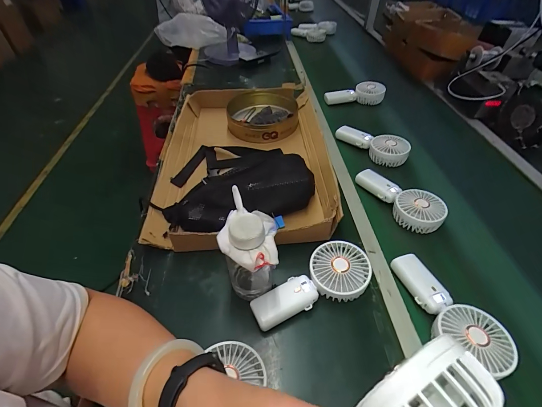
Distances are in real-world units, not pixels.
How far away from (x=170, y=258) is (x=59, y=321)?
0.678 ft

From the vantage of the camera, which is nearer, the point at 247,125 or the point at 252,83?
the point at 247,125

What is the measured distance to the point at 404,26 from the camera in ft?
3.54

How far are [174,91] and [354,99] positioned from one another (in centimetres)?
76.5

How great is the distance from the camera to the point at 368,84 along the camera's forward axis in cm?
85.9

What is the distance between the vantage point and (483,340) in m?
0.35

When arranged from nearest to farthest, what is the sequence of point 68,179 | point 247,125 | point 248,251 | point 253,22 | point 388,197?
1. point 248,251
2. point 388,197
3. point 247,125
4. point 253,22
5. point 68,179

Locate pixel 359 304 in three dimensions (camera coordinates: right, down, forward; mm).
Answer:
(131, 150, 408)

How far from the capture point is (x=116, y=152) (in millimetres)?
1606

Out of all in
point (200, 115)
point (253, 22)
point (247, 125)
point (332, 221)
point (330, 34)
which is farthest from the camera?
point (330, 34)

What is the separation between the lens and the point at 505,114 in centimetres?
75.3

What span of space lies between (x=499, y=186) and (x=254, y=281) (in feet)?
1.65

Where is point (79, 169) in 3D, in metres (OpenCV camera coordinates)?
(-1.152, -0.205, 1.664)

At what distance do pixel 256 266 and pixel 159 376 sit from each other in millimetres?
141

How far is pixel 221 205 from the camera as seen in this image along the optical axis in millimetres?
473

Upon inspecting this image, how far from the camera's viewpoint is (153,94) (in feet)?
3.91

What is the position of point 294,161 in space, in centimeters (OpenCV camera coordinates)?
(4.6, -8.3, 54.2)

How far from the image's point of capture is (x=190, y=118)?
725mm

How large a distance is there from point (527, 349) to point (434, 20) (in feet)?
3.80

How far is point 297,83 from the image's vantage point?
0.93m

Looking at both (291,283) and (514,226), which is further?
(514,226)

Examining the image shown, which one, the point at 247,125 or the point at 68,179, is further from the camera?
the point at 68,179

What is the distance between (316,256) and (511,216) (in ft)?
1.25
